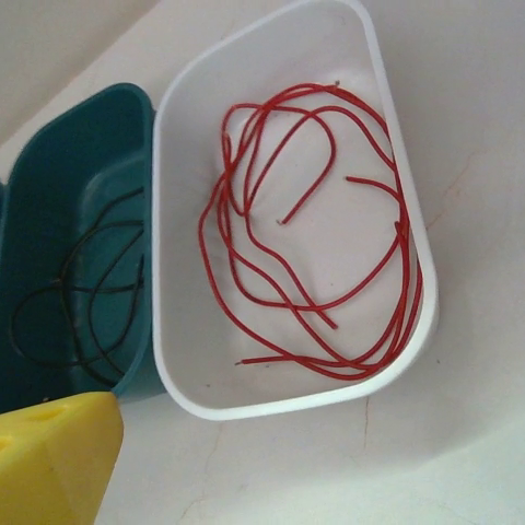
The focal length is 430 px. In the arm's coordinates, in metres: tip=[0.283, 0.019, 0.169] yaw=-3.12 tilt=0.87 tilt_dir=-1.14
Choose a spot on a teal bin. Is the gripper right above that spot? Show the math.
Teal bin: at (66, 316)
Where the gripper would land: (454, 407)
Error right in the image ~ -0.316 m
Error up in the image ~ 0.068 m
Image right, in the arm's axes = (cos(yaw), sin(yaw)) = (cos(-3.12), sin(-3.12)) = (-1.000, -0.022)
Image up, in the arm's axes = (-sin(yaw), cos(yaw)) = (0.022, -1.000)
Move = error right * image right + error up * image up = -0.316 * (-1.000, -0.022) + 0.068 * (0.022, -1.000) = (0.317, -0.061) m
Goal = tip + move = (0.283, 0.019) + (0.317, -0.061) = (0.600, -0.042) m
Distance to move = sqrt(0.317**2 + (-0.061)**2) = 0.323 m
Lined up (within 0.02 m)? 0.323 >= 0.02, so no
